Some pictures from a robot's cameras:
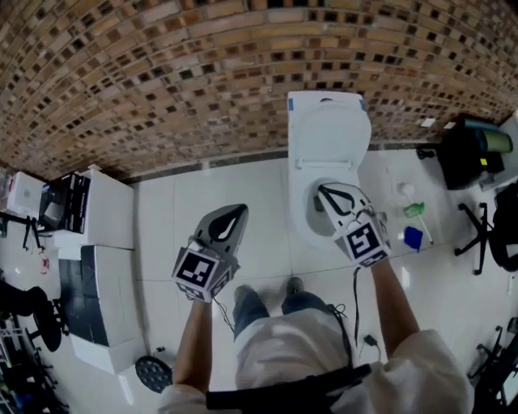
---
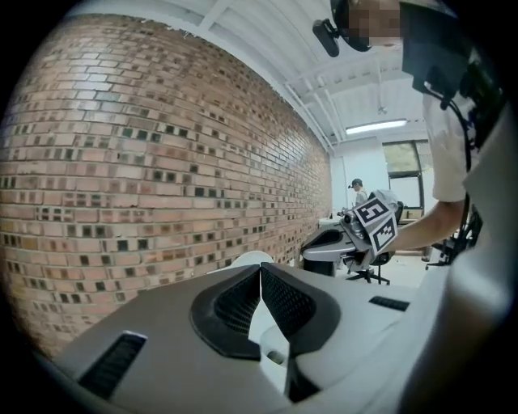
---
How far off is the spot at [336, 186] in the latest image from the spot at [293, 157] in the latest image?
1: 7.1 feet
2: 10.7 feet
1
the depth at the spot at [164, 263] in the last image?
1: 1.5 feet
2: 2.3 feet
1
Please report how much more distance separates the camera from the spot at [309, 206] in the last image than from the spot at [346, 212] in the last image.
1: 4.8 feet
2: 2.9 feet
1
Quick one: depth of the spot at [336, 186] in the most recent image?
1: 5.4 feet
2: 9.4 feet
2
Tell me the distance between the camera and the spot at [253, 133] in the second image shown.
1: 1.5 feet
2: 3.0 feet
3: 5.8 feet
2
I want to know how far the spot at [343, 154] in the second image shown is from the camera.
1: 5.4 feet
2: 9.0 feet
2
